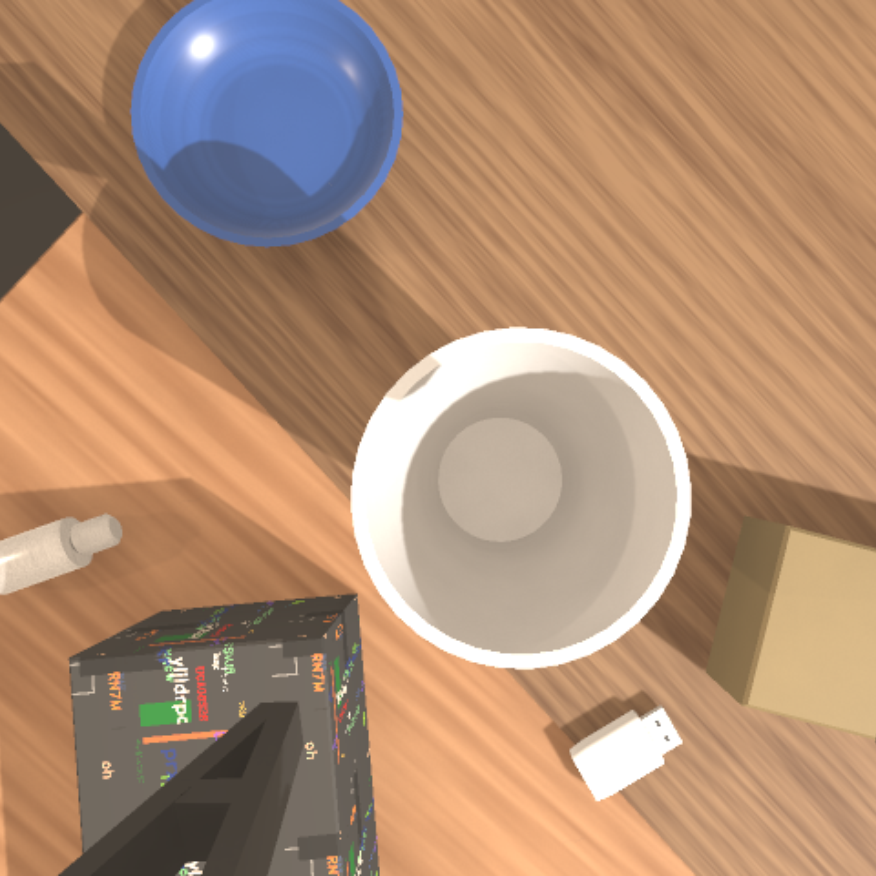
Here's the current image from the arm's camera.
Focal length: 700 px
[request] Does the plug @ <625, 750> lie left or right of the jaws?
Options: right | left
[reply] right
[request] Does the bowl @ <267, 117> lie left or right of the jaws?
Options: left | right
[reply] left
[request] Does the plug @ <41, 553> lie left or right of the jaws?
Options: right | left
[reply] left
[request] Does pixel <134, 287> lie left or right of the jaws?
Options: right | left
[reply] left
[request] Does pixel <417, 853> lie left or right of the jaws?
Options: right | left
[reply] left
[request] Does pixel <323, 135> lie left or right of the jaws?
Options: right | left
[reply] left
